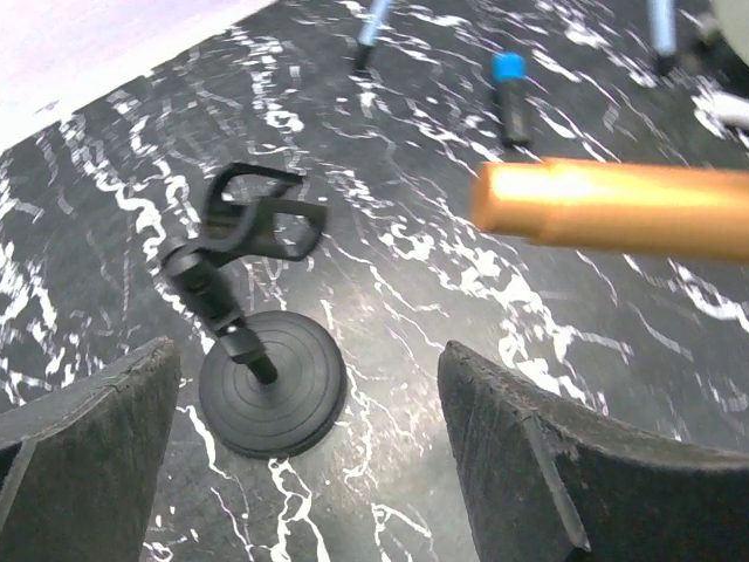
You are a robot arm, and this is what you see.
Would an arrow drawn from the gripper pointing toward the gold microphone aim to the right or left?
Options: left | right
right
If someone slid the gold microphone farther out on the gripper's same side, would it move right or left as seen by the camera?
Options: right | left
right
